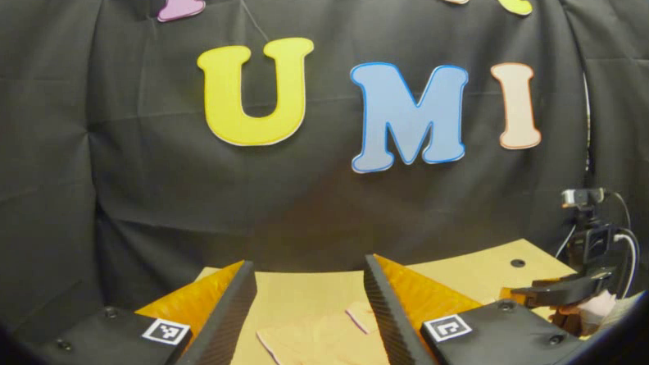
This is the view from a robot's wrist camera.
(1) How far is point (260, 280) from me, looking through this camera?
Solution: Roughly 787 millimetres
(2) Say the depth of point (401, 59).
Solution: Roughly 698 millimetres
(3) Camera distance of point (214, 156)?
Solution: Roughly 755 millimetres
(4) I need the actual distance from point (146, 206) to point (487, 248), not the on-screen one.
Solution: Roughly 1271 millimetres
(5) What's the depth of point (450, 91) in this frame?
Solution: Roughly 717 millimetres
